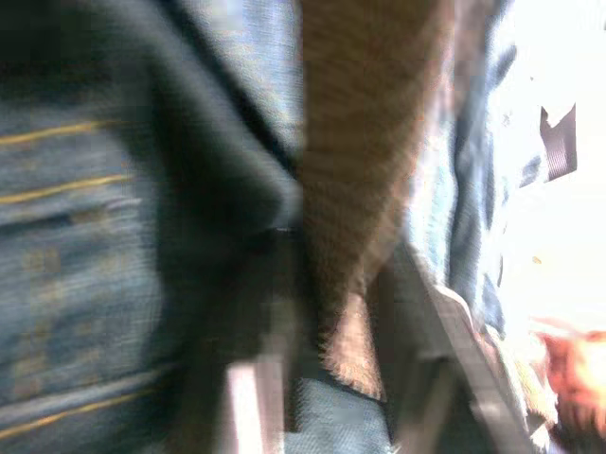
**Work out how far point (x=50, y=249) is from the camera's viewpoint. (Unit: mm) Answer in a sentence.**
Point (x=50, y=249) has a depth from the camera of 65 millimeters.

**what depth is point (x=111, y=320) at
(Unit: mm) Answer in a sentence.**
Point (x=111, y=320) is at a depth of 69 millimeters.

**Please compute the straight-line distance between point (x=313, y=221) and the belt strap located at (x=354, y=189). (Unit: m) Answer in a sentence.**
The distance from point (x=313, y=221) to the belt strap located at (x=354, y=189) is 0.013 meters.

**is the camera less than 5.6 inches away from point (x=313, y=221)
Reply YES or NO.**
YES

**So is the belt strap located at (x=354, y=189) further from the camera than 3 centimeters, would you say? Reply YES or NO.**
YES

